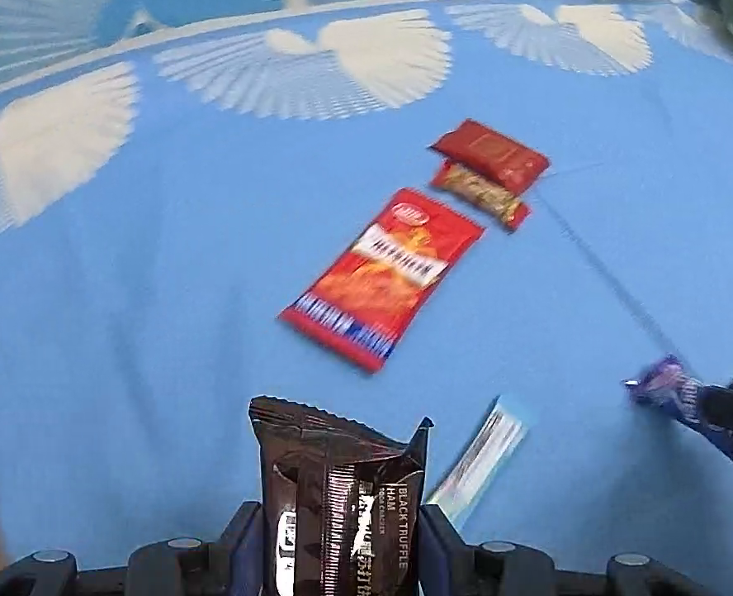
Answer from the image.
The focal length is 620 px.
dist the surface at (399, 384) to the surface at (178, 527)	13.8 cm
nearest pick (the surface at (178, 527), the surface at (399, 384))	The surface at (178, 527)
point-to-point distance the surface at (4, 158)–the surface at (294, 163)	23.3 cm
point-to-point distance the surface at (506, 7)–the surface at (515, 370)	47.6 cm
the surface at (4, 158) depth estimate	41.7 cm
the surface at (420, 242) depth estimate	39.1 cm
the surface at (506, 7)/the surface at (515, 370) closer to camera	The surface at (515, 370)
